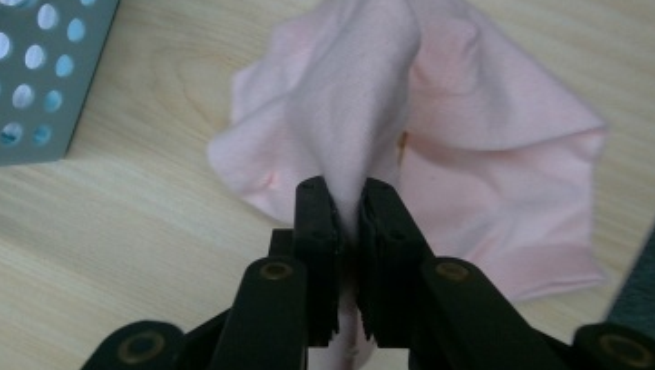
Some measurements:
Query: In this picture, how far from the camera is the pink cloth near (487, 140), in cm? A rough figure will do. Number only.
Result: 15
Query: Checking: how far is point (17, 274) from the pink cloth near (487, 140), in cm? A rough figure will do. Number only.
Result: 22
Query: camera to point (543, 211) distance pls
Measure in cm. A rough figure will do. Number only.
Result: 17
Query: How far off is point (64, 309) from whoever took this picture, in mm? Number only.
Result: 185
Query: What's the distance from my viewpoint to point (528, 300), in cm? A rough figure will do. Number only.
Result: 18
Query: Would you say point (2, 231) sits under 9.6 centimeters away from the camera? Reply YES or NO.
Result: NO
